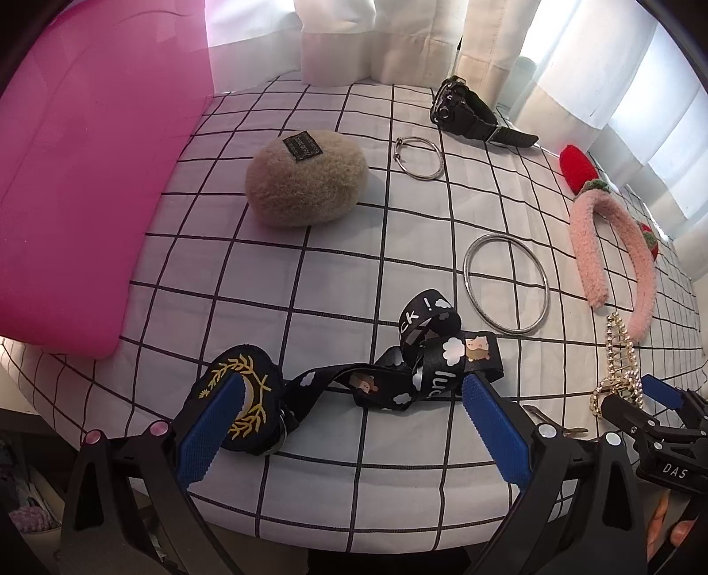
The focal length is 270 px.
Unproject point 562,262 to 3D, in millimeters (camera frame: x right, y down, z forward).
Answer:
(173, -28, 176)

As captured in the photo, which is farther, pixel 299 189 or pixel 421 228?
pixel 421 228

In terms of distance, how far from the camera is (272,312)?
5.73 inches

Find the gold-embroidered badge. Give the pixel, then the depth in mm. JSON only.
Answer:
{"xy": [252, 389], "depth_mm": 118}

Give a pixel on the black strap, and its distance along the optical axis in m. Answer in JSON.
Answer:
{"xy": [416, 367], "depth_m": 0.120}

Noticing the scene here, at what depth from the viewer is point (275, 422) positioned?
0.111 m

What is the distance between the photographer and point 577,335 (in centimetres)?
15.5

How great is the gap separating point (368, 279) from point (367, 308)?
18 mm

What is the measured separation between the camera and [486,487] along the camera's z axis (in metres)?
0.115

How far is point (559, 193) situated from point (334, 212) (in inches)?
9.43

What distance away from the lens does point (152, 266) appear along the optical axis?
14.9cm

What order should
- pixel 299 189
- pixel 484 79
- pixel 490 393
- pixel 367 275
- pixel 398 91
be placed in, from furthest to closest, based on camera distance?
pixel 398 91, pixel 484 79, pixel 367 275, pixel 299 189, pixel 490 393

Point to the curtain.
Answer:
(398, 40)

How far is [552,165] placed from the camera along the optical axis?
226 millimetres

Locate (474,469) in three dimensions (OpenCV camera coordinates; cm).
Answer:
(6.8, 9.9, 12.0)

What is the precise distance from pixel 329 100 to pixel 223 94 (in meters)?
0.135

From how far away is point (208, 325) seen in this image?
5.49 inches

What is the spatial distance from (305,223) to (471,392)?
0.125 m

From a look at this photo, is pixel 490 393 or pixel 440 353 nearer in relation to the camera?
pixel 490 393

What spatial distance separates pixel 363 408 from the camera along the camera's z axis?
0.131 meters
